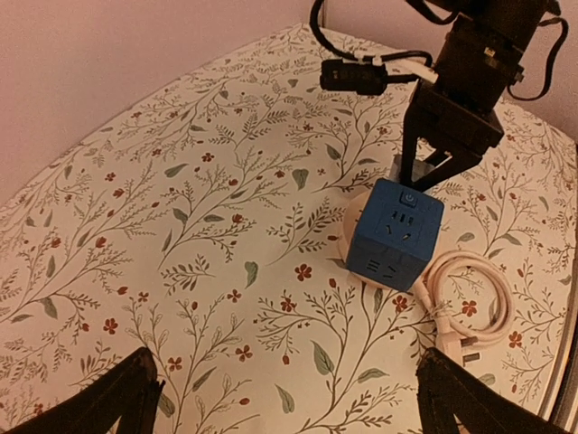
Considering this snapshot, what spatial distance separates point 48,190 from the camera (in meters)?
0.370

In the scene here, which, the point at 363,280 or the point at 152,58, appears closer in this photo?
the point at 363,280

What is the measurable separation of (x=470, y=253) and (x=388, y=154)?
0.545ft

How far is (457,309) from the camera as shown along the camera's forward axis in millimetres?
255

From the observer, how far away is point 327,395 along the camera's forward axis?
0.717ft

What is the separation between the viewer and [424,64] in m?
0.193

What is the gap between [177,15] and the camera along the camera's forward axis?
450 millimetres

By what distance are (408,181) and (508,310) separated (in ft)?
0.561

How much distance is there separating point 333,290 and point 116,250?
0.776 ft

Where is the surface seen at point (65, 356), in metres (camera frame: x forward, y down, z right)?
(0.231, 0.144, -0.221)

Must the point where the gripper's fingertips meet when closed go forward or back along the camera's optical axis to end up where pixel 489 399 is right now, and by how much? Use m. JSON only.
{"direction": "back", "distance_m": 0.035}

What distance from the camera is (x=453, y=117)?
176mm

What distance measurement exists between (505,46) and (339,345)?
0.860 feet

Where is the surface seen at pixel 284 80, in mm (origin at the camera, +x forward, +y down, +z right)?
(501, -227, -4)

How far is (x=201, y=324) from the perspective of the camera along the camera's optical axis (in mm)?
258

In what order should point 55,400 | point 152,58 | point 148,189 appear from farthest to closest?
point 152,58, point 148,189, point 55,400

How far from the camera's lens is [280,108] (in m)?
0.449

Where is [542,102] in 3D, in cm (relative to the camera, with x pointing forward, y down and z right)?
(46.5, -23.1, 53.9)

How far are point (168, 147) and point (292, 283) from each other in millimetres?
262

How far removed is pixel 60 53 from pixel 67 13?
0.063 metres

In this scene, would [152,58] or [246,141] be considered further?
[152,58]

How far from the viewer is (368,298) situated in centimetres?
26.9

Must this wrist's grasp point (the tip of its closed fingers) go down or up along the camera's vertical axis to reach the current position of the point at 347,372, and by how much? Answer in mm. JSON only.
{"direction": "down", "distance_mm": 79}

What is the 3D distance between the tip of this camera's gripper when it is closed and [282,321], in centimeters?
17.2

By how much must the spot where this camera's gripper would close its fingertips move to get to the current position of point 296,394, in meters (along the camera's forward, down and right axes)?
(0.128, 0.094, 0.008)

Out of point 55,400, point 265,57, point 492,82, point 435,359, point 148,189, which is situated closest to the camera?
point 435,359
